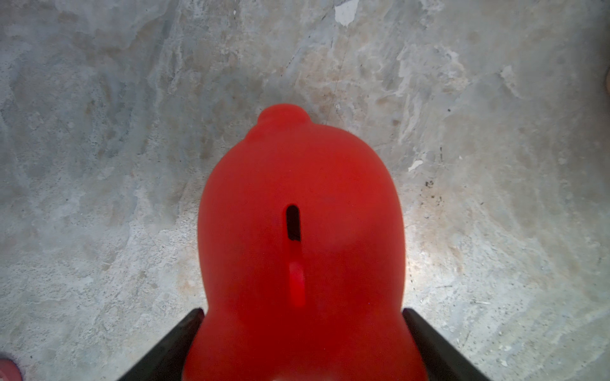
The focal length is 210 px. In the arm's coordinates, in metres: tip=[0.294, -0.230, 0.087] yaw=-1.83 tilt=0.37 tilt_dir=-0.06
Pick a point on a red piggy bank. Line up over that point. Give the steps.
Red piggy bank: at (276, 228)
Going straight down, the gripper lands at: (307, 249)
Error right in the image ≈ -0.006 m
Error up in the image ≈ 0.043 m
Image right, in the arm's axes = (cos(yaw), sin(yaw)) = (cos(-1.83), sin(-1.83)) = (-0.256, -0.967)
Image up, in the arm's axes = (-sin(yaw), cos(yaw)) = (0.967, -0.256)
Move = error right * image right + error up * image up = -0.006 * (-0.256, -0.967) + 0.043 * (0.967, -0.256) = (0.043, -0.005) m
Target = tip + move = (0.294, -0.230) + (0.043, -0.005) = (0.337, -0.235) m
Length of the move = sqrt(0.043^2 + (-0.005)^2) = 0.043 m
Already lined up (within 0.02 m)? 0.043 >= 0.02, so no
